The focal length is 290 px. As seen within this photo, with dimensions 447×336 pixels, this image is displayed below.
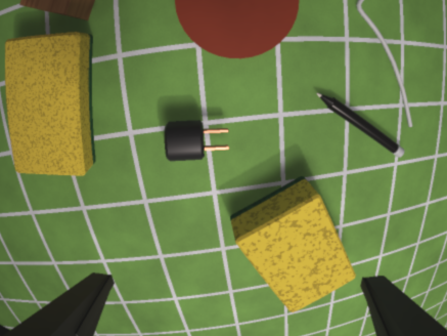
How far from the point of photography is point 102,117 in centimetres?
20.8

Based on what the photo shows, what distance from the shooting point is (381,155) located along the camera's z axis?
9.51 inches

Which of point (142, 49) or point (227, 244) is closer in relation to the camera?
point (142, 49)

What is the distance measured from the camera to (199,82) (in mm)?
205

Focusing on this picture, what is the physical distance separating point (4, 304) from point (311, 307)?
15.47 inches

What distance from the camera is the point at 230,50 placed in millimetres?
195

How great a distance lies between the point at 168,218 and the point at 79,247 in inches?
3.84

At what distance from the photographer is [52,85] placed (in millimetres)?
169

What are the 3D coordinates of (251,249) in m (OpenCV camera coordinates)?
(0.020, 0.063, 0.218)

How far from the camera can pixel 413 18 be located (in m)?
0.194

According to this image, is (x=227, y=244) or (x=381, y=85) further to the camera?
(x=227, y=244)

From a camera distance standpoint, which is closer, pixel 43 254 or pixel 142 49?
pixel 142 49

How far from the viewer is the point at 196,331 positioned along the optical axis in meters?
0.305

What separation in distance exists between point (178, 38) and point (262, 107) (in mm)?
82

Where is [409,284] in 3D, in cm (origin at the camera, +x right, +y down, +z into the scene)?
(25.4, 16.9, 32.3)

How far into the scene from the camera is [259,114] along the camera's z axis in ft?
0.716

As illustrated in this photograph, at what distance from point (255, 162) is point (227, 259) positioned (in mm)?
101
